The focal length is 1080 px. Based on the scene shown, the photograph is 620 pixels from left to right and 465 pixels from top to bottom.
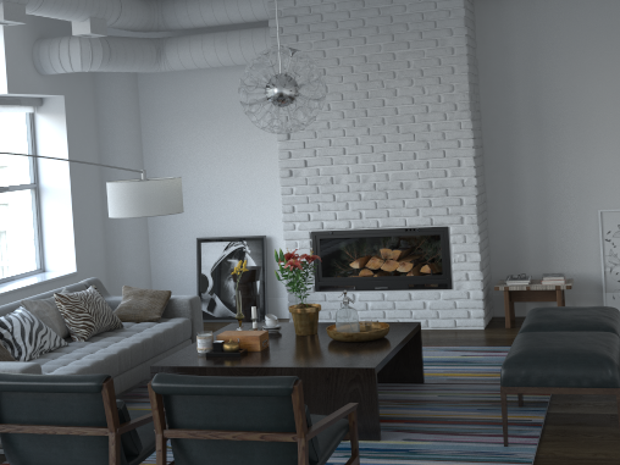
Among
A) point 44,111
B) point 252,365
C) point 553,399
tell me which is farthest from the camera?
point 44,111

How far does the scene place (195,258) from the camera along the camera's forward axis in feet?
33.5

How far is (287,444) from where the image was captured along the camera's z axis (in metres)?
4.49

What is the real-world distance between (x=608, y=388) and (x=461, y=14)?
4.09 meters

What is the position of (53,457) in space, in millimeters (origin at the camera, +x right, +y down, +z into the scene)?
(-1142, 996, 4818)

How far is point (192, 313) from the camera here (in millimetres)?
7873

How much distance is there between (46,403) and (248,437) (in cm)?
94

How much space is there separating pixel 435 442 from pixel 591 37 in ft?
14.9

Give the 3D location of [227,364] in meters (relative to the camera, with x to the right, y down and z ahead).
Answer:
(-0.47, 0.74, 6.12)

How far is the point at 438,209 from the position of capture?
29.3 feet

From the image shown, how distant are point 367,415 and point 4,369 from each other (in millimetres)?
1941

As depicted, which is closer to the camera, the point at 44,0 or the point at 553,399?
the point at 553,399

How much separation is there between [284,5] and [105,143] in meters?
2.23

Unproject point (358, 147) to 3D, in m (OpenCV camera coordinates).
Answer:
(0.40, -0.72, 9.06)

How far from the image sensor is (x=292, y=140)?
922 cm

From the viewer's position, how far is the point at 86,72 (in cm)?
983

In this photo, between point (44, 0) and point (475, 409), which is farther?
point (44, 0)

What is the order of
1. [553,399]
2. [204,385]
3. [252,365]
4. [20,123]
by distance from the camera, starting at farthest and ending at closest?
1. [20,123]
2. [553,399]
3. [252,365]
4. [204,385]

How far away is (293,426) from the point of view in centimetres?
447

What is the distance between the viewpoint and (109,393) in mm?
4602

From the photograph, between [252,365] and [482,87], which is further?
[482,87]

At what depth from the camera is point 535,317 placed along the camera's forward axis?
670cm

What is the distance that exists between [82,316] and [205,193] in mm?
3144
